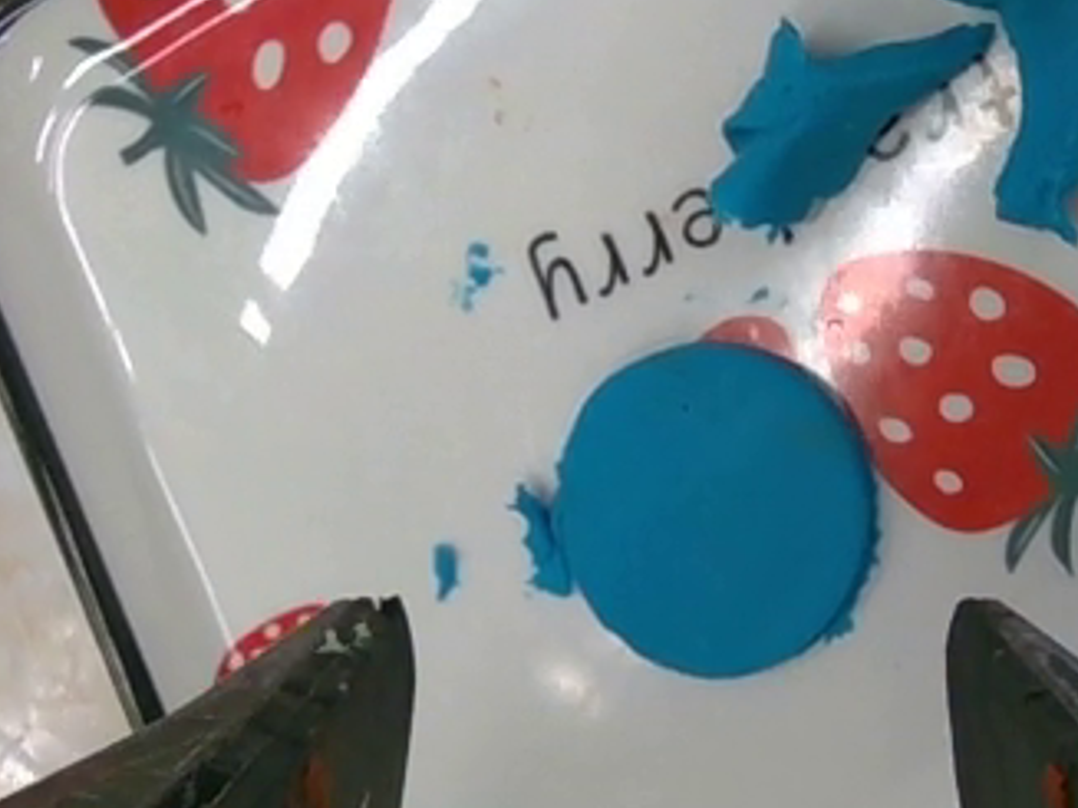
**Looking at this photo directly, which side of the picture is the smooth round blue dumpling wrapper on, right or left?**
right

**If you stood behind the camera looking the way it points, which hand would be on the side of the smooth round blue dumpling wrapper: left or right?**
right

